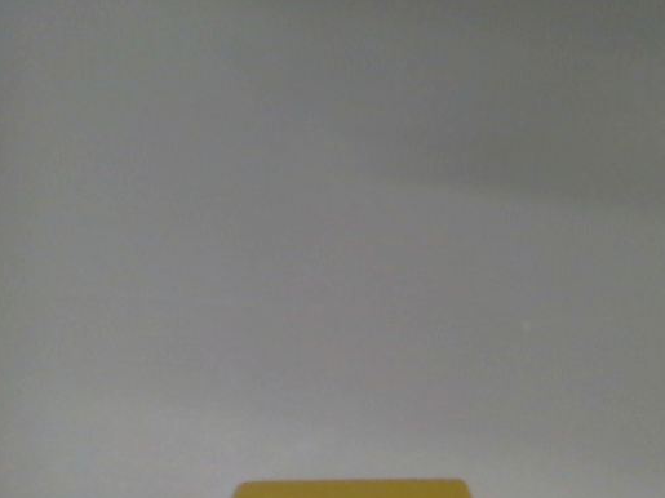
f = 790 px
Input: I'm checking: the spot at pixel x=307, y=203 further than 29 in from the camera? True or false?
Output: false
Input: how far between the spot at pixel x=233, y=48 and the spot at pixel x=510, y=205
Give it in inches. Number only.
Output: 5.3
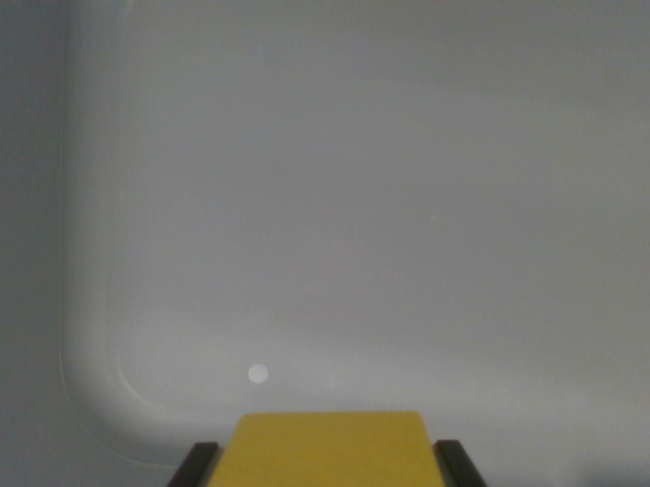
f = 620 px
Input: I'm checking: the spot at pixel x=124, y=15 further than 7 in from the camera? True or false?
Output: true
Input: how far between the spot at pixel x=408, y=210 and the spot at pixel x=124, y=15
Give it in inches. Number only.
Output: 10.1
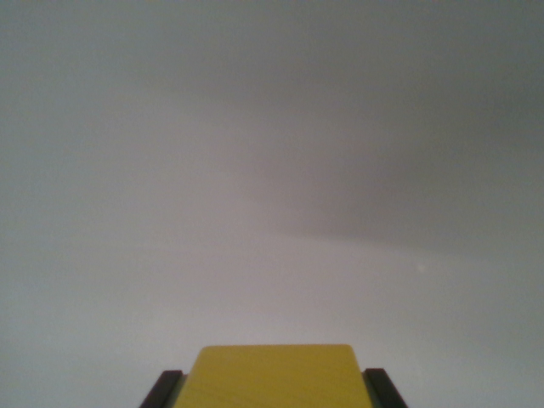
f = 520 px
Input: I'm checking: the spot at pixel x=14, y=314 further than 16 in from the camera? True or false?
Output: false
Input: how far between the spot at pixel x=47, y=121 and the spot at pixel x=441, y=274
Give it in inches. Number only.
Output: 8.3
